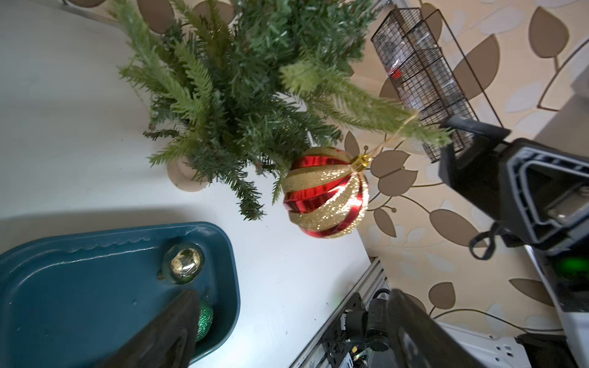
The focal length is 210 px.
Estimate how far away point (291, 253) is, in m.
0.50
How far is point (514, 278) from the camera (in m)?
0.55
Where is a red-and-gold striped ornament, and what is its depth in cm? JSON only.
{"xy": [327, 192], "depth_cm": 17.7}
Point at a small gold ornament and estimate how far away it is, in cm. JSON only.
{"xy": [184, 262], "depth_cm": 30.1}
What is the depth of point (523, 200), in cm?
16.3
